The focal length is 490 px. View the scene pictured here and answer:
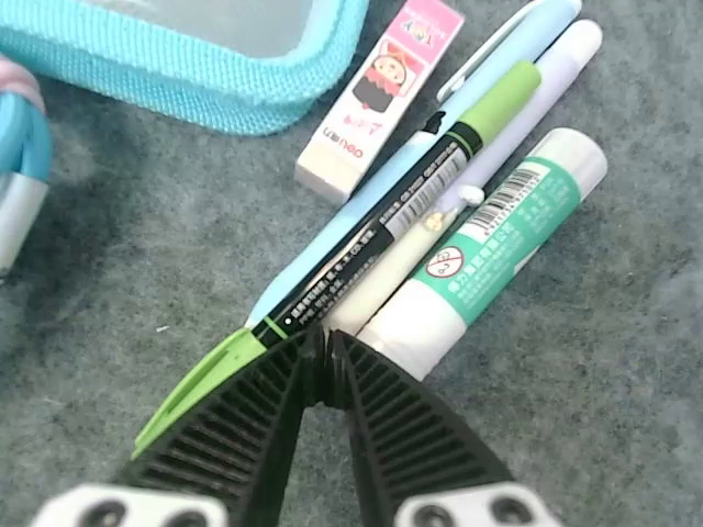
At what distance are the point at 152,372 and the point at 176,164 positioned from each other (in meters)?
0.055

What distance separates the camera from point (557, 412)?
0.454ft

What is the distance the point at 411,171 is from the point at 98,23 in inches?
3.01

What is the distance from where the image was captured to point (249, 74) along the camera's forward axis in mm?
112

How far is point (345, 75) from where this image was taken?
140 mm

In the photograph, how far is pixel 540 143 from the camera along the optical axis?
0.139 metres

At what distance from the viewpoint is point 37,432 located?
12.3 centimetres

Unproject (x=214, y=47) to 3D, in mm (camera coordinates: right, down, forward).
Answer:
(-33, -48, 110)

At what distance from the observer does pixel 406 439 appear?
0.291 feet

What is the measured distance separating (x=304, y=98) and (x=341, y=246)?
0.119 ft

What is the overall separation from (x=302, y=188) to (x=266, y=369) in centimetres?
5.3

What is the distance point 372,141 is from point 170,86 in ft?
0.161

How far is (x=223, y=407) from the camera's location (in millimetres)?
95

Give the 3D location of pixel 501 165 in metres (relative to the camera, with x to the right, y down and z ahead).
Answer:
(0.039, -0.027, 0.137)

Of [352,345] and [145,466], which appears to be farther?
[352,345]

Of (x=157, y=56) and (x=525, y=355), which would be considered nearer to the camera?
(x=157, y=56)

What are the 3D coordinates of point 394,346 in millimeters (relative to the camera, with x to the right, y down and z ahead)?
(8, 20, 123)

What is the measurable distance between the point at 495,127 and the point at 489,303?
0.046 m

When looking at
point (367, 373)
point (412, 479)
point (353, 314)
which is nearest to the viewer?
point (412, 479)

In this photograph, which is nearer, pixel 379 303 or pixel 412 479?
pixel 412 479

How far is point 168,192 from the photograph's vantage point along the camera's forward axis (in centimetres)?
13.1

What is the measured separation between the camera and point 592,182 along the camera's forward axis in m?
0.134

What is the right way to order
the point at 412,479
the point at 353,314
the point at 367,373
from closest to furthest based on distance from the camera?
the point at 412,479
the point at 367,373
the point at 353,314
